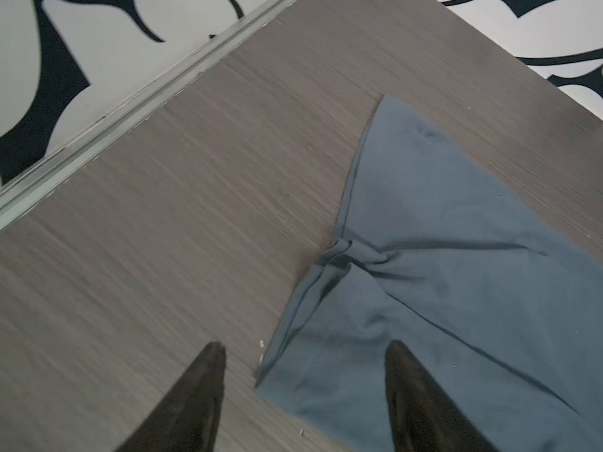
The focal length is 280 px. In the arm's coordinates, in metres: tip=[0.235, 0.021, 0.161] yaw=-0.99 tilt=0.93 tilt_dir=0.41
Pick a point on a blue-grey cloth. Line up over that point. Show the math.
Blue-grey cloth: pixel (444, 271)
Going straight down, the gripper lands at: (256, 351)
Offset right in the image: about 0.183 m
Offset up in the image: about 0.066 m
Image right, in the arm's axes = (cos(yaw), sin(yaw)) = (cos(-0.99), sin(-0.99)) = (0.549, -0.836)
Image up, in the arm's axes = (-sin(yaw), cos(yaw)) = (0.836, 0.549)
Move = offset right * image right + offset up * image up = 0.183 * (0.549, -0.836) + 0.066 * (0.836, 0.549) = (0.156, -0.117) m
Target = tip + move = (0.235, 0.021) + (0.156, -0.117) = (0.391, -0.096) m
Distance to move = sqrt(0.156^2 + (-0.117)^2) = 0.195 m
Lined up before the move (within 0.02 m)? 0.195 >= 0.02, so no
